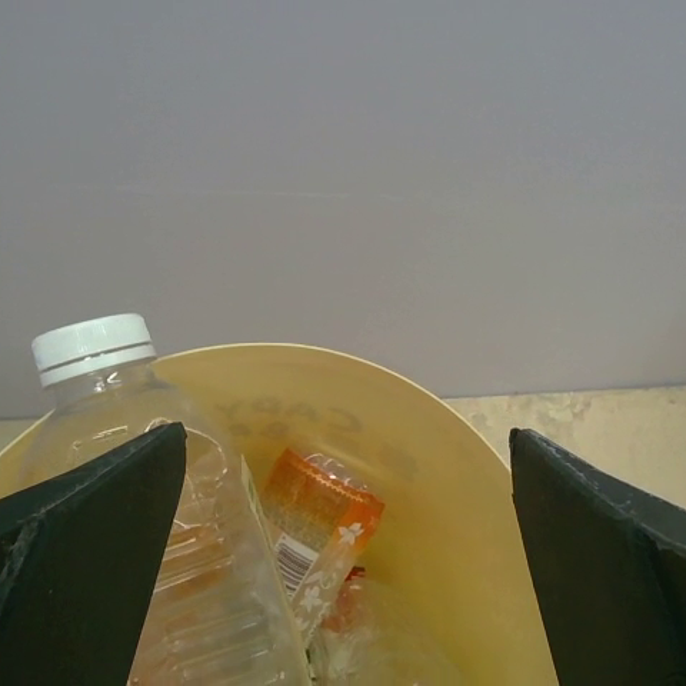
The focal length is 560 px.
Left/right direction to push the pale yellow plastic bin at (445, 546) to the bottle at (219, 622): left.
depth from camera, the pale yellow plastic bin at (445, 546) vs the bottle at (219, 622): farther
